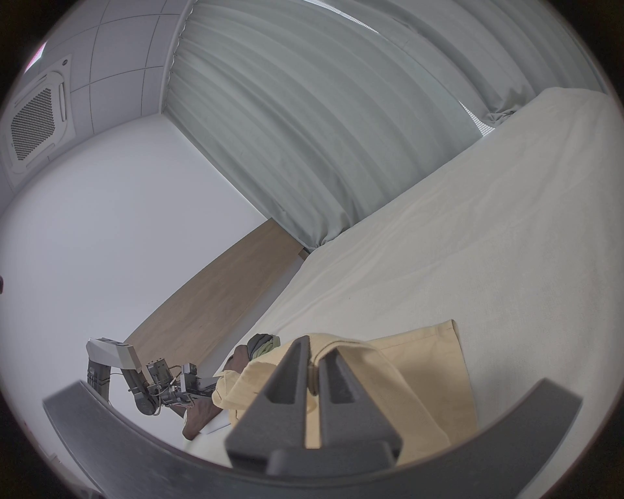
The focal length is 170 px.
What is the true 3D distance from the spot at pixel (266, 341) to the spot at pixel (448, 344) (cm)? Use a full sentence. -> The distance of the spot at pixel (266, 341) from the spot at pixel (448, 344) is about 53.8 centimeters.
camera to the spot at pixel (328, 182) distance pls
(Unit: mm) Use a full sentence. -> From the lens, the spot at pixel (328, 182) is about 1048 millimeters away.
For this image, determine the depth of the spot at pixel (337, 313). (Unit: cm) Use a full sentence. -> In this image, the depth of the spot at pixel (337, 313) is roughly 42.7 centimeters.
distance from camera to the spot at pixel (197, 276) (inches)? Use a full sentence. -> The camera is separated from the spot at pixel (197, 276) by 36.8 inches.
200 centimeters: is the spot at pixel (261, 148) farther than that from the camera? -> no
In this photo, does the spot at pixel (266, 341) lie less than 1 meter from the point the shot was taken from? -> yes
